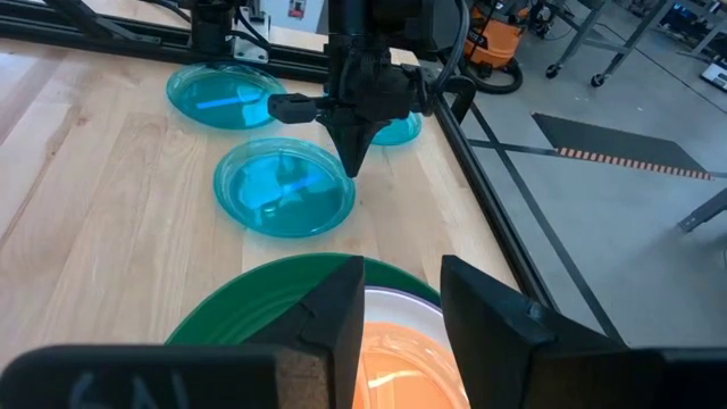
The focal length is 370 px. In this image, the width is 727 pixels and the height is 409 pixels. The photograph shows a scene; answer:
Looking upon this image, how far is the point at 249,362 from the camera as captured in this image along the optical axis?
3.5cm

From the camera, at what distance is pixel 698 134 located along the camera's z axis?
10.728 feet

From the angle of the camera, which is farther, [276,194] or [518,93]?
[518,93]

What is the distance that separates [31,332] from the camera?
265 millimetres

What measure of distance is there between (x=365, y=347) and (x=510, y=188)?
1.953 m

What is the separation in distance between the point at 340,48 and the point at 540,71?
11.790ft

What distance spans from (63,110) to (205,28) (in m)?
0.206

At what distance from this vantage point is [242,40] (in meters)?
0.573

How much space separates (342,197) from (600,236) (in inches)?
78.26

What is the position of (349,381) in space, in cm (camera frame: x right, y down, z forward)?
(-0.3, 3.7, 7.8)

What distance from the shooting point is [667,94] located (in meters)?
3.804

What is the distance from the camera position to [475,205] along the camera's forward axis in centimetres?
49.3

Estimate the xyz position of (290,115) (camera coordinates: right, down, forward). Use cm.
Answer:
(-7.0, -8.6, 34.8)

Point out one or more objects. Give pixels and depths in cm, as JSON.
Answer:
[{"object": "small orange plate", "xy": [397, 364], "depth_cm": 26.5}]

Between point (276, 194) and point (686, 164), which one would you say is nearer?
point (276, 194)

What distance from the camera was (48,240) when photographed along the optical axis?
0.312m

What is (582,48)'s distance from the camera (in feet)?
13.394

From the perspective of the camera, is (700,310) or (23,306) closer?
(23,306)
